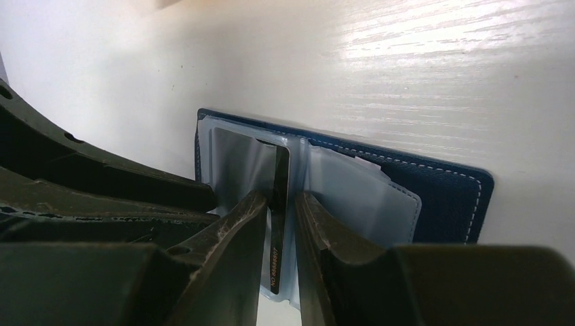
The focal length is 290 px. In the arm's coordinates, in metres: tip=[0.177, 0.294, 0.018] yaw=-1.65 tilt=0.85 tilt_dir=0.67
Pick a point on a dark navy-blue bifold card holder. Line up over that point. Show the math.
Dark navy-blue bifold card holder: pixel (451, 186)
Where the gripper would land: (281, 197)
Gap right in the picture ≈ 0.073 m
Gap up in the picture ≈ 0.022 m
Picture right, in the arm's axes = (cos(yaw), sin(yaw)) = (cos(-1.65), sin(-1.65)) = (-0.079, -0.997)
Picture up, in the arm's axes = (-sin(yaw), cos(yaw)) = (0.997, -0.079)
Move = gap right * picture right + gap up * picture up = 0.073 * (-0.079, -0.997) + 0.022 * (0.997, -0.079) = (0.016, -0.075) m
New position = tip + move = (0.177, 0.294) + (0.016, -0.075) = (0.193, 0.219) m
Length of the move = sqrt(0.016^2 + (-0.075)^2) = 0.077 m
Already lined up (within 0.02 m)? 0.077 >= 0.02, so no
